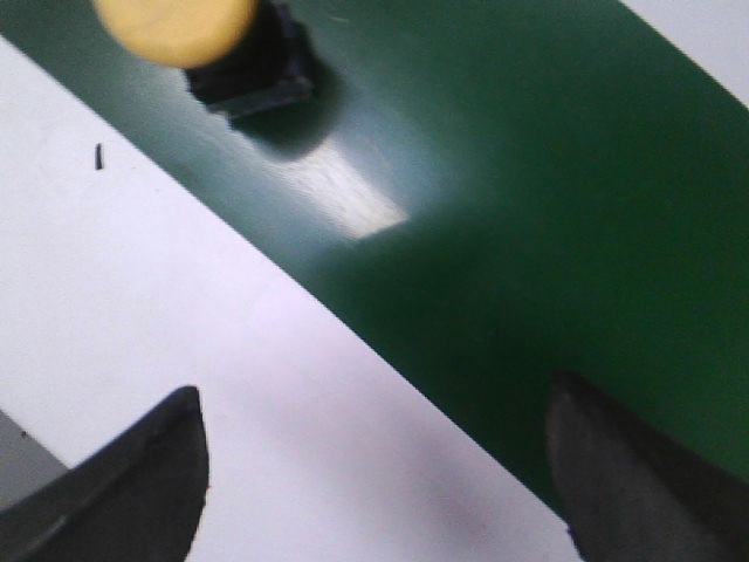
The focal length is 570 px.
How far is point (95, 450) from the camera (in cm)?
28.9
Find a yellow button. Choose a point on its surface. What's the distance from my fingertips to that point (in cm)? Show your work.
Where the fingertips would meet: at (385, 425), depth ≈ 11.7 cm
Yellow button: at (183, 34), depth ≈ 12.7 cm
Forward = object depth - fingertip depth = 12.7 - 11.7 = 1.0 cm
Right of the fingertips ≈ -4.4 cm
Down from the fingertips ≈ -8.3 cm
Straight-line distance = √(forward² + right² + down²) = √(1.0² + (-4.4)² + (-8.3)²) = 9.4 cm
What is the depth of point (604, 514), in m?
0.09
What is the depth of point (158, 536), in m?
0.09
